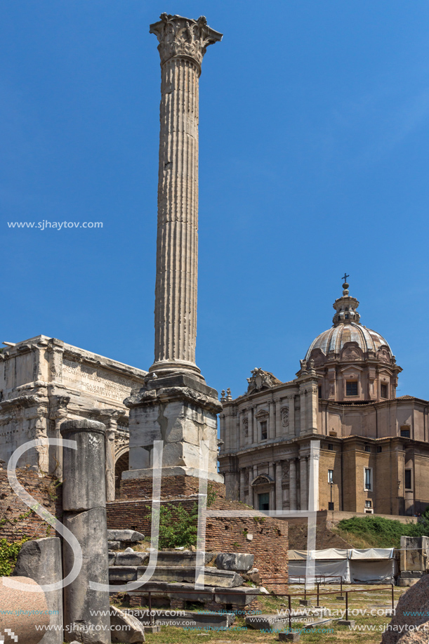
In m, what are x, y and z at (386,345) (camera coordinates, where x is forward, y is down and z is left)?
(68.31, 2.35, -16.96)

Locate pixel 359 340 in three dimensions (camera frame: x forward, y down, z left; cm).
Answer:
(6769, 178, -1420)

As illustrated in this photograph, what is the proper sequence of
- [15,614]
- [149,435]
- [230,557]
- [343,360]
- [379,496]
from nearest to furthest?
[15,614]
[230,557]
[149,435]
[379,496]
[343,360]

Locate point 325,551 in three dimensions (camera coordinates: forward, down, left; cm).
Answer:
(2806, 930, -449)

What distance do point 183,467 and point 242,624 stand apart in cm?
325

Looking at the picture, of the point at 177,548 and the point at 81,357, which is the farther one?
the point at 81,357

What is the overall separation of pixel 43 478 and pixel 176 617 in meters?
2.85

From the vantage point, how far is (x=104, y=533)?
8.66 metres

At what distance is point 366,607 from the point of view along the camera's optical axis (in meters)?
14.8

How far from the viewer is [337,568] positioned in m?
26.7

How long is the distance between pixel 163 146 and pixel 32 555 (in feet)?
34.0

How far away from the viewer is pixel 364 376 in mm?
64562

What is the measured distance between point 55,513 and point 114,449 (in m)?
27.6

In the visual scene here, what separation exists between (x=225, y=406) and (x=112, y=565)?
173ft

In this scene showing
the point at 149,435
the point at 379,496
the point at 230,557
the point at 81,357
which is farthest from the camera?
the point at 379,496

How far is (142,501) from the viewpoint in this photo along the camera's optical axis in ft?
42.1

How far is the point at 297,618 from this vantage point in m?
11.3

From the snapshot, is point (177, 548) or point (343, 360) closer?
point (177, 548)

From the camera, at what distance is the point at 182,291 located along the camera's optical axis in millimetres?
14758

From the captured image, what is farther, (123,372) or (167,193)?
(123,372)

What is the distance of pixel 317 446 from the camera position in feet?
177

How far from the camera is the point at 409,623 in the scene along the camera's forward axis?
5699 millimetres

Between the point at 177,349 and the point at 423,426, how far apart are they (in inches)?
1898
